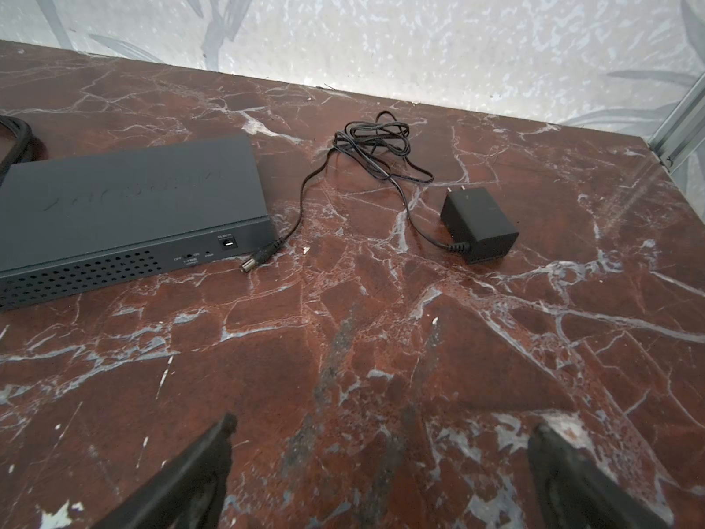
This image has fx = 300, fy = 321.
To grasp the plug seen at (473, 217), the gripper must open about 40 mm.
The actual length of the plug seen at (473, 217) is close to 57 mm.
